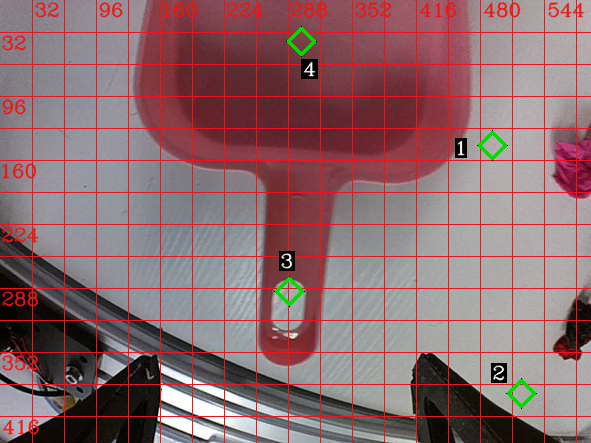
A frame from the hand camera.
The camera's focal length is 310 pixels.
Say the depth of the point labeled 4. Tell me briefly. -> About 0.128 m.
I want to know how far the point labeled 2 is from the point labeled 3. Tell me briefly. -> About 0.258 m.
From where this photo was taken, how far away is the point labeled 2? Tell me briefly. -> Somewhere near 0.207 m.
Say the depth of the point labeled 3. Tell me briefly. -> The depth is 0.167 m.
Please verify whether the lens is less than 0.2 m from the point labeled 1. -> yes
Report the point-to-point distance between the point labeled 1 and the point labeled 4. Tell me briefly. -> Around 0.113 m.
